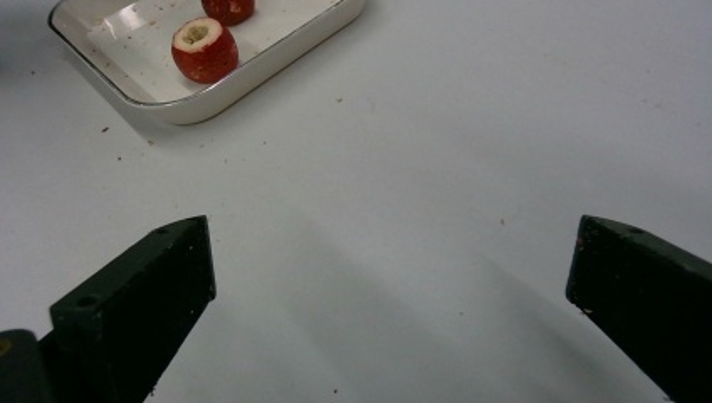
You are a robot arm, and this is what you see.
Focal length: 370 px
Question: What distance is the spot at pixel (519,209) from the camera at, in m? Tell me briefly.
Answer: From the viewpoint of this photo, the spot at pixel (519,209) is 0.130 m away.

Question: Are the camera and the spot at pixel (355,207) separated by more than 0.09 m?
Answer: yes

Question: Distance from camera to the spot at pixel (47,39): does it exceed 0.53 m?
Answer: no

